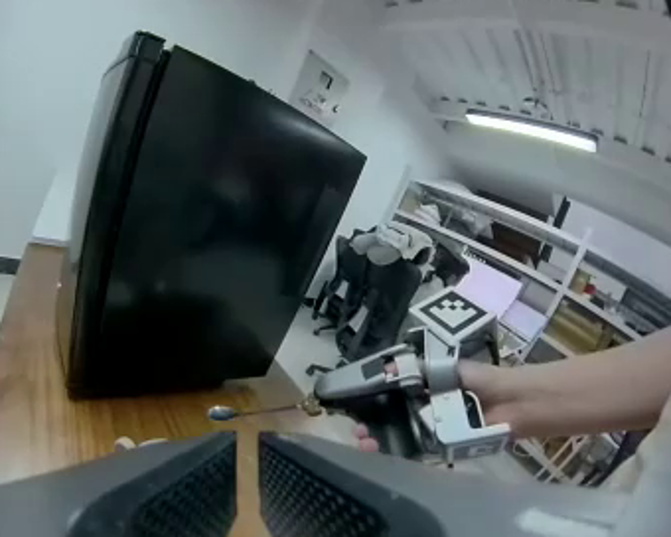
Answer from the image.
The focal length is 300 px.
Query: What depth would a depth sensor at the camera report for point (496, 164)?
Result: 3.714 meters
Query: the depth at the spoon seen at (259, 409)?
Result: 0.518 meters
Query: Taking point (225, 389) as the reference, how far behind it is point (464, 143) in depth?
Result: 3.371 meters
Query: I need to know: is point (399, 178) nearer the camera than point (79, 399) is? Reply YES or NO.
Result: NO
Query: Camera-to-point (46, 468) range?
Result: 0.191 meters
